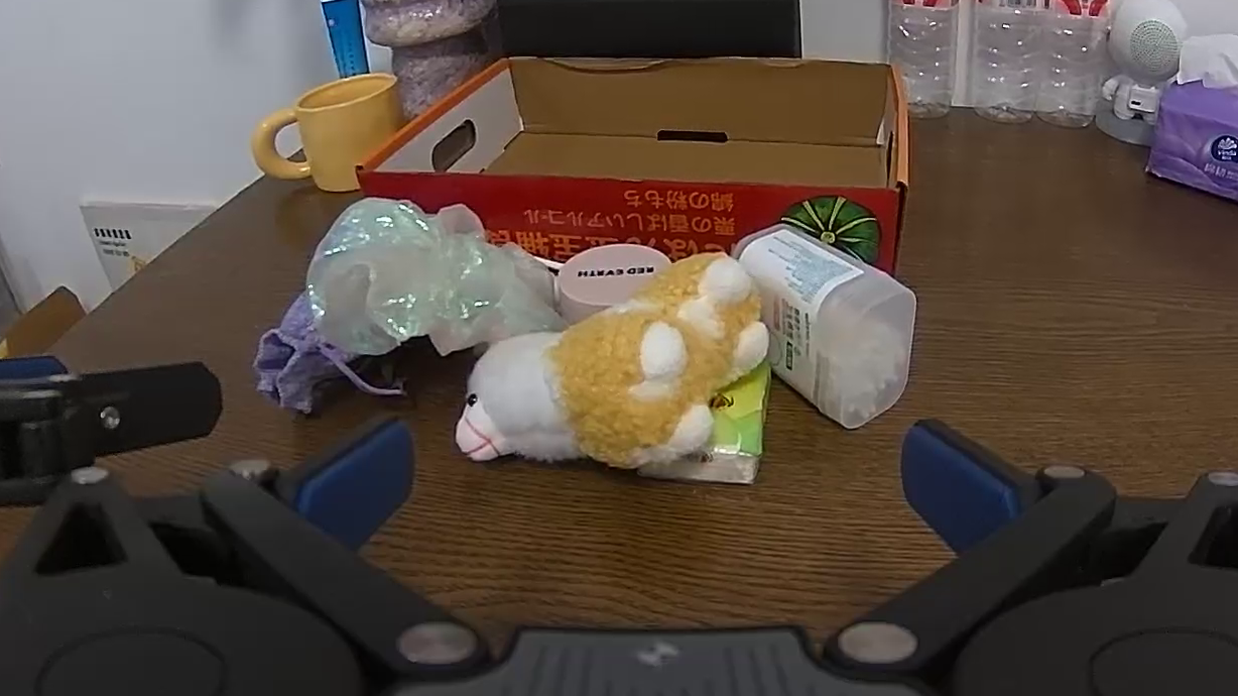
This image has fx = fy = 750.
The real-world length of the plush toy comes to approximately 136 mm.
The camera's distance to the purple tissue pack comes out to 466 mm.
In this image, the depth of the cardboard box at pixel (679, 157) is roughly 603 mm.
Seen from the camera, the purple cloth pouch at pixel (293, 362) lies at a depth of 314 mm.
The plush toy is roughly 59 mm across.
